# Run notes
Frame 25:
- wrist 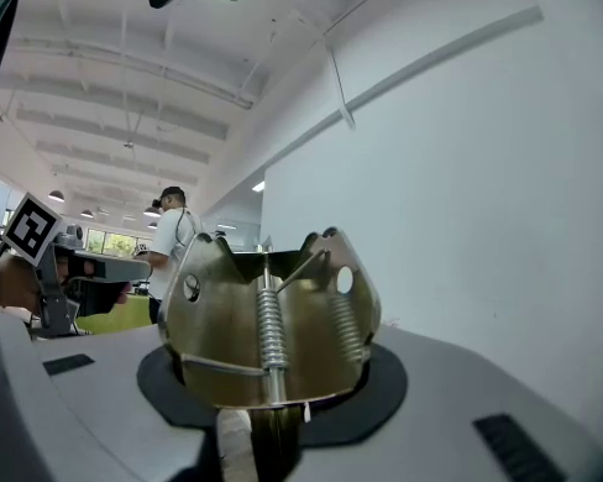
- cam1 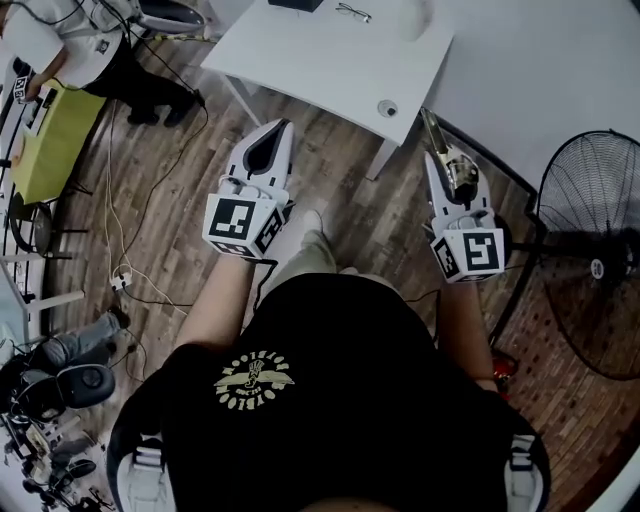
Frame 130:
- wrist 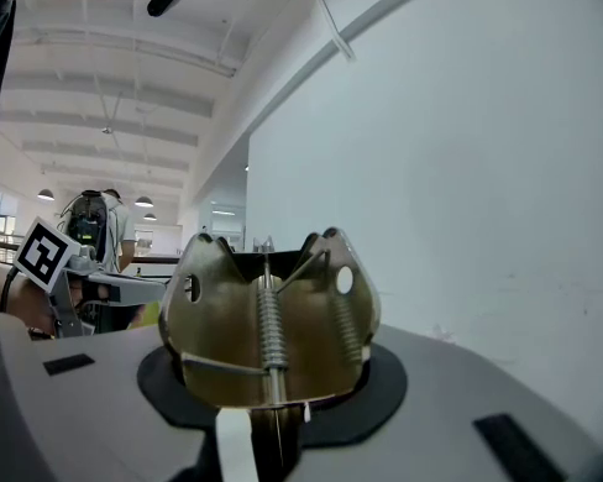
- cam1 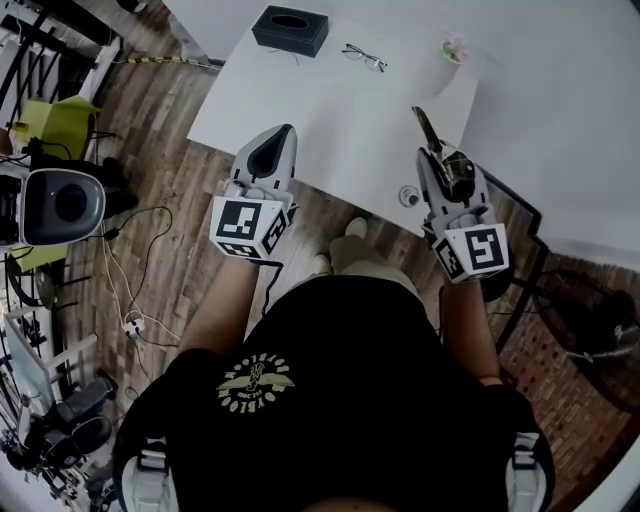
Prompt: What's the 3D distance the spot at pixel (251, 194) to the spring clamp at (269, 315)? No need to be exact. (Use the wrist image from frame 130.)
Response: My estimate is 4 ft.

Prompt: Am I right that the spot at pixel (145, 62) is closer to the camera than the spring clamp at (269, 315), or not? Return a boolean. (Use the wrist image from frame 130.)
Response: false

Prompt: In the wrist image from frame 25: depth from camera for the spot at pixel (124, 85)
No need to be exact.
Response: Looks like 5 ft.

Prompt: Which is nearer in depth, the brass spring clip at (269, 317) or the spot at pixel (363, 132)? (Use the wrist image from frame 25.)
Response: Closer: the brass spring clip at (269, 317)

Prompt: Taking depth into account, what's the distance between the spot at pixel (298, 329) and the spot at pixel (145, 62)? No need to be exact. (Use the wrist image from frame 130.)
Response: Somewhere around 11 ft.

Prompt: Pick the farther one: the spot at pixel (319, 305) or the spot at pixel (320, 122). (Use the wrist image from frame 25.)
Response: The spot at pixel (320, 122) is the farther one.

